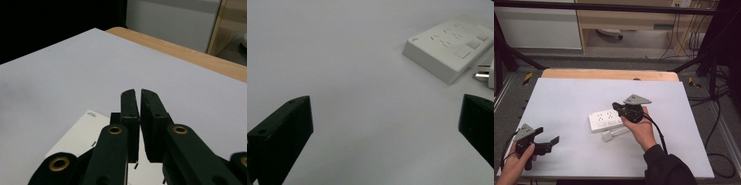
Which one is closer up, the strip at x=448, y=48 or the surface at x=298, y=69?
surface at x=298, y=69
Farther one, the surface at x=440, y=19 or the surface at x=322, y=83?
surface at x=440, y=19
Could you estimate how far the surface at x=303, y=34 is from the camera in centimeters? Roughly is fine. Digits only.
26
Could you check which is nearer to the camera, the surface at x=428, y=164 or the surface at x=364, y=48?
surface at x=428, y=164
